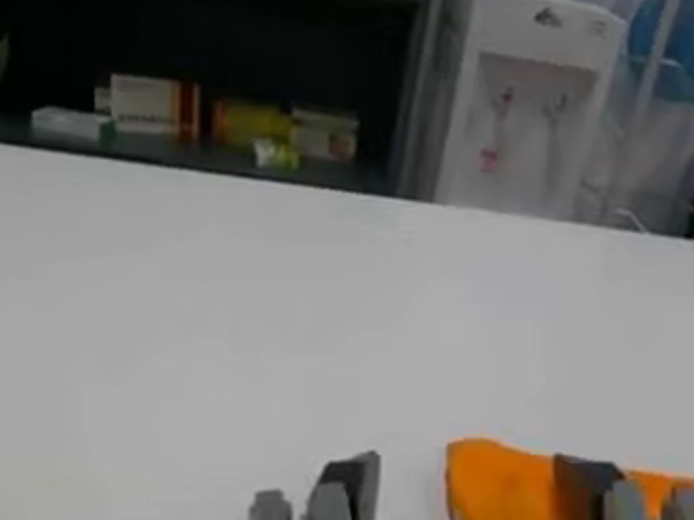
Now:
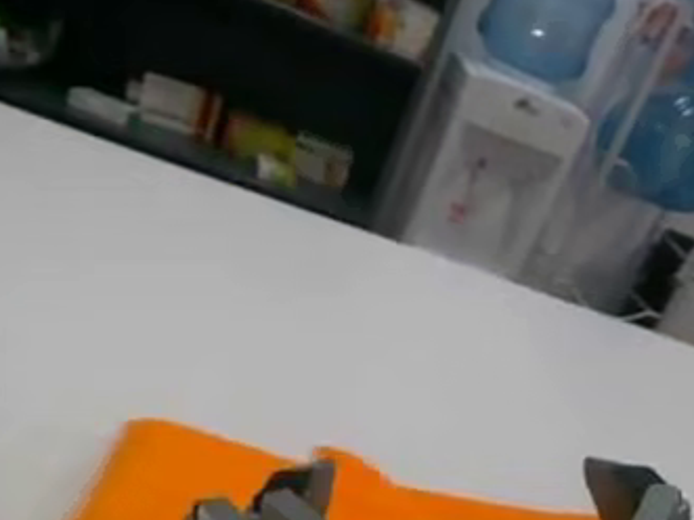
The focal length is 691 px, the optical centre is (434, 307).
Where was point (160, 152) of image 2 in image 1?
[141, 157]
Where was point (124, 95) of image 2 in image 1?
[93, 106]
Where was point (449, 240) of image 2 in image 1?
[485, 193]
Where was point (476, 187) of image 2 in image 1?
[506, 125]
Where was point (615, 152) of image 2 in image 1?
[658, 52]
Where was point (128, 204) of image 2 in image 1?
[34, 233]
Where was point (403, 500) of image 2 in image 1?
out of view
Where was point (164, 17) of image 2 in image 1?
[118, 8]
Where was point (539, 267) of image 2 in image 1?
[590, 202]
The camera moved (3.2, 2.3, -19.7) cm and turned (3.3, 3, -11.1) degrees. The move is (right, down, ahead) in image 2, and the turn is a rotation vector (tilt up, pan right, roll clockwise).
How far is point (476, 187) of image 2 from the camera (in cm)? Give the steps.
Same point in image 1: (506, 125)
Lens distortion: small
Corrected for the turn = (506, 125) rotated by (-3.3, -3, 11.1) degrees = (498, 181)
Parallax in x = 498 - 476 = 22 px
Pixels from centre = 498 - 434 = 64 px
Depth = (focal length × move right - pixels from centre × move ahead) / parallax = (691 × 3.2 - 64 × (-19.7)) / 22 = (2211.2 - (-1260.8)) / 22 = 3472 / 22 = 157.8 cm
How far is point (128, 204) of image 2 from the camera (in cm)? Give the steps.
Same point in image 1: (34, 233)
Lens distortion: small
Corrected for the turn = (34, 233) rotated by (-3.3, -3, 11.1) degrees = (6, 190)
Parallax in x = 6 - 128 = -122 px
Pixels from centre = 6 - 434 = -428 px
Depth = (focal length × move right - pixels from centre × move ahead) / parallax = (691 × 3.2 - (-428) × (-19.7)) / (-122) = (2211.2 - 8431.6) / (-122) = -6220.4 / (-122) = 51.0 cm
